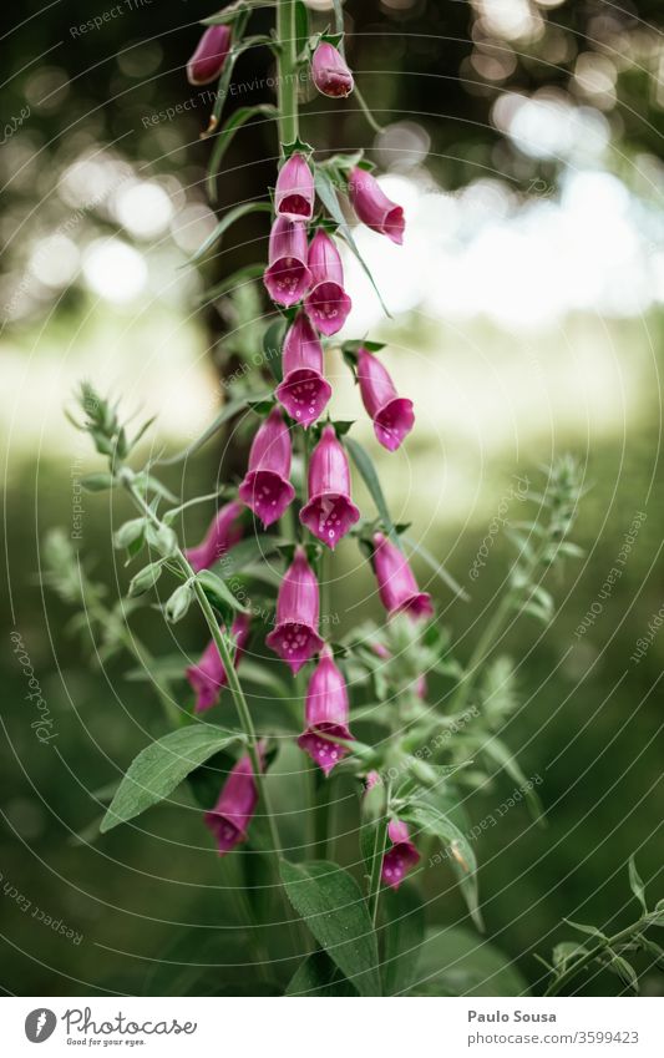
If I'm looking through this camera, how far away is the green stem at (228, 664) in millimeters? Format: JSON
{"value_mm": 511}
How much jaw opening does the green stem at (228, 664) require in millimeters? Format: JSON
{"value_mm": 3}
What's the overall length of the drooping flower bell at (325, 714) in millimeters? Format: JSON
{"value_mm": 48}
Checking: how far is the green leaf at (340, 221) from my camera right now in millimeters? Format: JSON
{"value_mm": 490}
